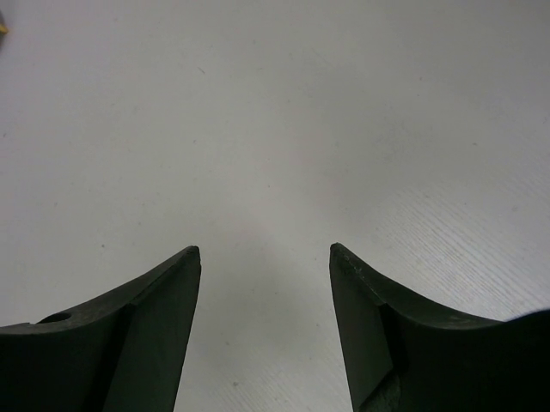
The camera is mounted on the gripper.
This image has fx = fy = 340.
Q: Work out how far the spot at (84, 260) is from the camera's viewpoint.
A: ~35.7 centimetres
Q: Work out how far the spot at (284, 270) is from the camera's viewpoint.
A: ~30.2 centimetres
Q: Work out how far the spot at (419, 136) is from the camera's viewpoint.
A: ~29.4 centimetres
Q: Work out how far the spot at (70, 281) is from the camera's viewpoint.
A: ~35.7 centimetres
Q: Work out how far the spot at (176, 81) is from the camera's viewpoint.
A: ~37.1 centimetres
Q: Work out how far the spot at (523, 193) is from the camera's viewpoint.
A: ~26.6 centimetres
